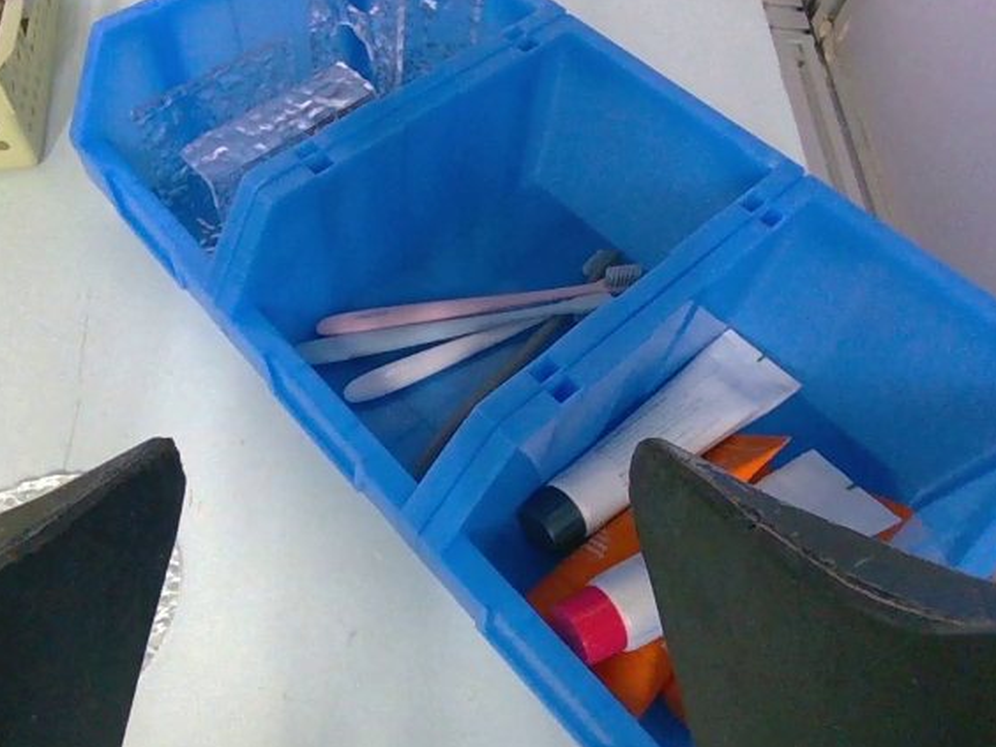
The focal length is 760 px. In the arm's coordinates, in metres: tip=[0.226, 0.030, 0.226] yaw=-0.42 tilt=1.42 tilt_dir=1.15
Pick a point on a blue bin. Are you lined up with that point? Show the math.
Blue bin: pixel (952, 407)
Spot straight below the gripper: (411, 656)
Error right in the image ~ 0.248 m
Error up in the image ~ 0.098 m
Image right, in the arm's axes = (cos(yaw), sin(yaw)) = (cos(-0.42), sin(-0.42)) = (0.913, -0.408)
Image up, in the arm's axes = (-sin(yaw), cos(yaw)) = (0.408, 0.913)
Move = error right * image right + error up * image up = 0.248 * (0.913, -0.408) + 0.098 * (0.408, 0.913) = (0.266, -0.012) m
Goal = tip + move = (0.226, 0.030) + (0.266, -0.012) = (0.492, 0.018) m
Length of the move = sqrt(0.266**2 + (-0.012)**2) = 0.266 m
Lined up (within 0.02 m)? 0.266 >= 0.02, so no
